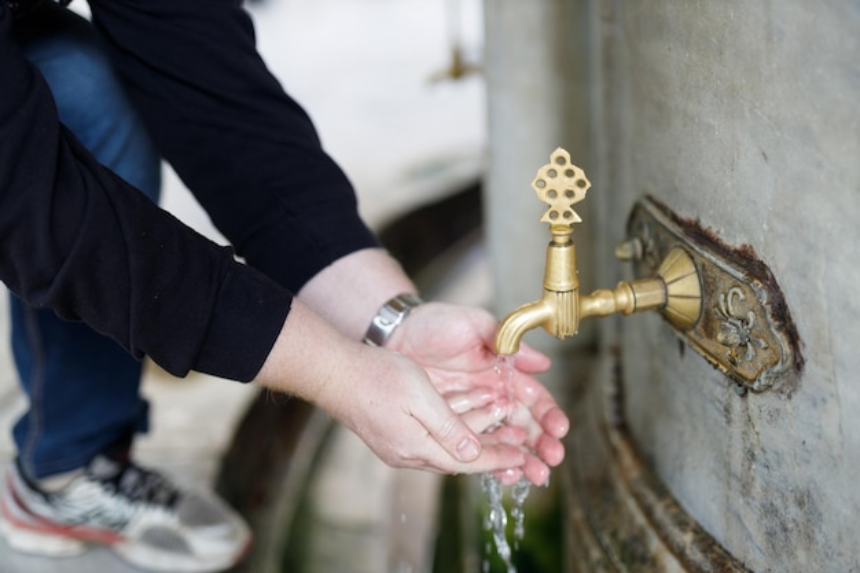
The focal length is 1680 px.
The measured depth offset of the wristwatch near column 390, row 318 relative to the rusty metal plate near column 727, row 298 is 26 cm.
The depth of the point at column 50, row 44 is 143 cm.
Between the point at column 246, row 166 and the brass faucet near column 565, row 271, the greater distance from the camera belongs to the point at column 246, row 166.
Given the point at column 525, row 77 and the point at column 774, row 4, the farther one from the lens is the point at column 525, row 77.
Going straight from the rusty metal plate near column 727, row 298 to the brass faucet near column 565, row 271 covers 11 cm.
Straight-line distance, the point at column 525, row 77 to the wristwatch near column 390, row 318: 45 cm.
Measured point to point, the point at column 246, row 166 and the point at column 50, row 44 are 20 cm apart.
